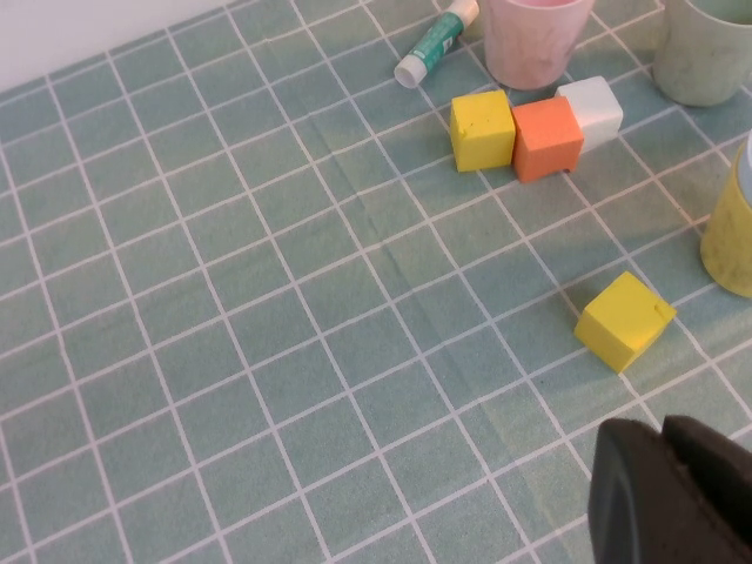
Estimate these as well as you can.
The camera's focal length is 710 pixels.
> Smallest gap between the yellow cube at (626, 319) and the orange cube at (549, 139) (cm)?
9.0
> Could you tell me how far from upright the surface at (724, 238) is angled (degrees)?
7
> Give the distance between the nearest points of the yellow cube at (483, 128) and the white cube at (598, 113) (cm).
3.5
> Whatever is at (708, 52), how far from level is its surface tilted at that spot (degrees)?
84
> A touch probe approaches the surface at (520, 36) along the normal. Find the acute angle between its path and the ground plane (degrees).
6
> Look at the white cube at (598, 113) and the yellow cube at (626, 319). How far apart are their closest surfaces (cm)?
10.6
